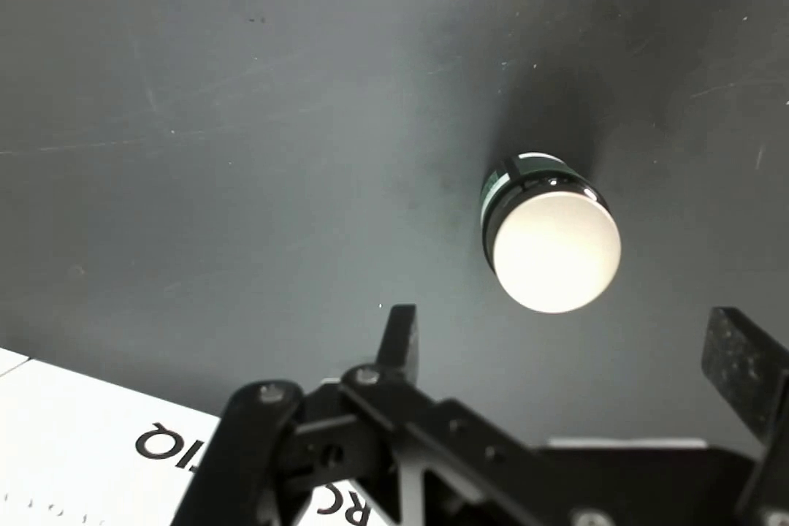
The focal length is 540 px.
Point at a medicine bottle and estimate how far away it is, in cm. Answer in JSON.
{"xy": [554, 241], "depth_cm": 22.3}
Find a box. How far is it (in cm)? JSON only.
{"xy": [90, 454], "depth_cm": 34.2}
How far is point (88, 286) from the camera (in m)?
0.367
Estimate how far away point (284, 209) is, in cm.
34.6
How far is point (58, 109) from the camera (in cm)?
32.9
